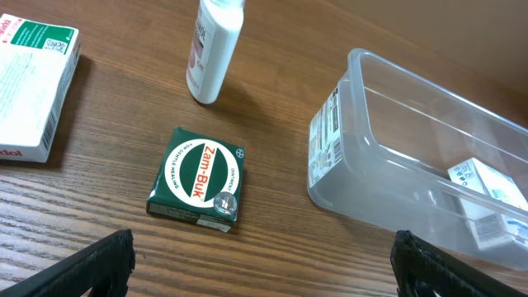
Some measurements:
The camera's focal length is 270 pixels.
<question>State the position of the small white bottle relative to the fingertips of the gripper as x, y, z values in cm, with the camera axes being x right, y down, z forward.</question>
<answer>(-4.1, -11.8, 11.6)</answer>
